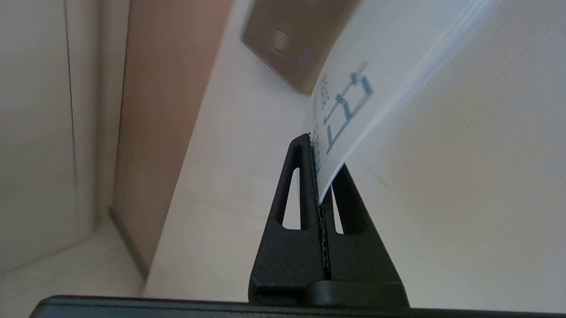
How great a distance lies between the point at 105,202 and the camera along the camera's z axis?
82.4 cm

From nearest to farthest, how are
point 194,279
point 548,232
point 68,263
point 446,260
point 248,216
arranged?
point 548,232 → point 446,260 → point 248,216 → point 194,279 → point 68,263

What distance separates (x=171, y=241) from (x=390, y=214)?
0.371 m

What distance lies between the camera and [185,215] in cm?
38.5

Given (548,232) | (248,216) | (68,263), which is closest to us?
(548,232)

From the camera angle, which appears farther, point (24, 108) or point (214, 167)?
point (24, 108)

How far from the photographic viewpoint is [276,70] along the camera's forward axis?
191 millimetres

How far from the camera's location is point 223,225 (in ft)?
1.064

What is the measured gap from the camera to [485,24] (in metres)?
0.122

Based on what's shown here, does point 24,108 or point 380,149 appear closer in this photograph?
point 380,149

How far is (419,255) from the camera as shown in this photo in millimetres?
175

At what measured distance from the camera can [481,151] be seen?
13.7 cm

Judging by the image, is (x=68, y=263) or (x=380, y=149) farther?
(x=68, y=263)

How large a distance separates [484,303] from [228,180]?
22.5 cm

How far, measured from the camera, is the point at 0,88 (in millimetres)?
421

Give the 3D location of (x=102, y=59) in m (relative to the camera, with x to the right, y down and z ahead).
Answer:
(-0.322, -0.179, 0.498)

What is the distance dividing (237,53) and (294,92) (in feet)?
0.214

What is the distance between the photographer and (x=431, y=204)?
0.528 feet

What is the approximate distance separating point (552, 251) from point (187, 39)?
40.7cm

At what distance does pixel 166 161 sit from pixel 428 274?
480 millimetres

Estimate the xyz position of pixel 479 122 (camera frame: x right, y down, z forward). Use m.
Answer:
(0.093, -0.018, 0.134)

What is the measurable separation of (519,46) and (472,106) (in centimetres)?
2.9

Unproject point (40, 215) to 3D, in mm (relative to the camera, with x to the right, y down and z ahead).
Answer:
(-561, 125, 645)
